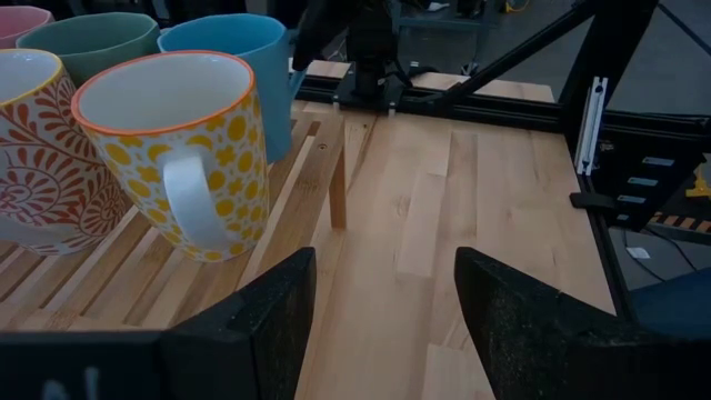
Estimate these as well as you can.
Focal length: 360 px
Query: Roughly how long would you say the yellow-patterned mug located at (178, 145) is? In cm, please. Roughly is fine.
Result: It's 12 centimetres long.
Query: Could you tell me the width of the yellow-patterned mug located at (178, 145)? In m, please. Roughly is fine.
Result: That'd be about 0.08 metres.
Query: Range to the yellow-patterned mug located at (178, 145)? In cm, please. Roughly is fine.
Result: The camera is 15 centimetres from the yellow-patterned mug located at (178, 145).
